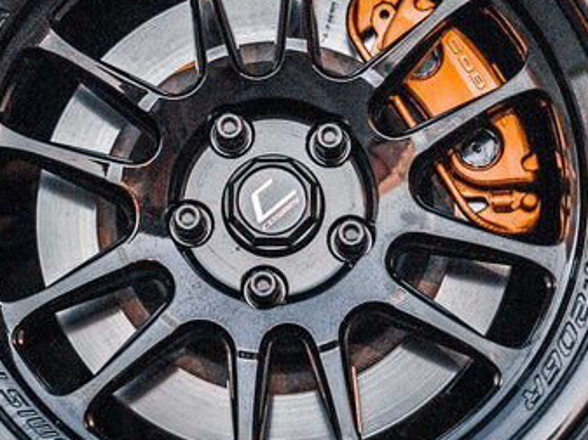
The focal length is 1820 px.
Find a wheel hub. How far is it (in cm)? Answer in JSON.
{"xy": [269, 206], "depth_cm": 123.0}
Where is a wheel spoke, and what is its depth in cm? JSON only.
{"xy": [478, 241], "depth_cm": 122.5}
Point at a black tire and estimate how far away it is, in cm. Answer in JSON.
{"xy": [501, 385], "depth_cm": 119.9}
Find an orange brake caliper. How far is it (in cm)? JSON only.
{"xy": [451, 84], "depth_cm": 127.2}
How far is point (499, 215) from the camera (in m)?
1.274
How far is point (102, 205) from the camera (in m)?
1.302
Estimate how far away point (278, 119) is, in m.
1.251
